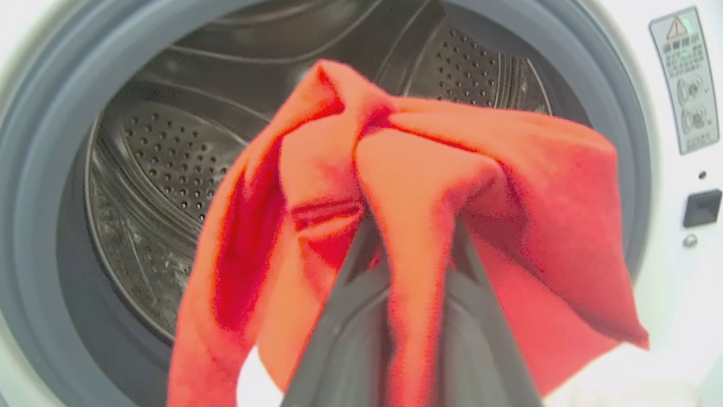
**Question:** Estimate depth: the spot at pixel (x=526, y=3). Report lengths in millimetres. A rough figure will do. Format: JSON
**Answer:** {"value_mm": 211}

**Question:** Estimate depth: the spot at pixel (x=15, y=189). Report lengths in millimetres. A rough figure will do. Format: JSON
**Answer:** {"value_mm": 228}

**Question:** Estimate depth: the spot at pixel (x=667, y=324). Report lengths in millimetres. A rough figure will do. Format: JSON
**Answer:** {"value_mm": 318}

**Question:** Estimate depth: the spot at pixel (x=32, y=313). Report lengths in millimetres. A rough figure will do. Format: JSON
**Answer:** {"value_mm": 257}

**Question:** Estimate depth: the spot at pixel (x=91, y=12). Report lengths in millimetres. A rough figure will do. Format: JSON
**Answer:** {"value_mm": 199}

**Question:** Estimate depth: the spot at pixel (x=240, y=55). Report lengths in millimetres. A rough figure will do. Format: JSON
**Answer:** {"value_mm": 620}

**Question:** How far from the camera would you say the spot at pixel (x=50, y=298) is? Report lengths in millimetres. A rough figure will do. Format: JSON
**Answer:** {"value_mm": 257}

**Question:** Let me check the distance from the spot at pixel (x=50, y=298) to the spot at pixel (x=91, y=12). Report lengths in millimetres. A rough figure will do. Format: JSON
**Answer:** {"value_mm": 140}

